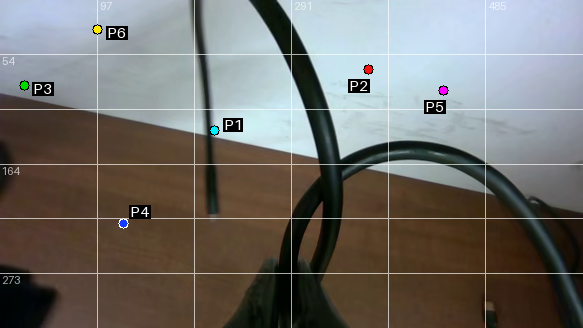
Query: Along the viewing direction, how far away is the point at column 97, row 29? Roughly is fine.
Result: About 38 cm
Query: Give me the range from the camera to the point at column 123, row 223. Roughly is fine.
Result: About 50 cm
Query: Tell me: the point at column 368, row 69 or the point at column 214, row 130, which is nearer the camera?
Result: The point at column 368, row 69
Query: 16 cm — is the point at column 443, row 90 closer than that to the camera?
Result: Nope
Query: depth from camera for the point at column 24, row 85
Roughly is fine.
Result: About 56 cm
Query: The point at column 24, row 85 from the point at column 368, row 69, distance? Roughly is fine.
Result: About 63 cm
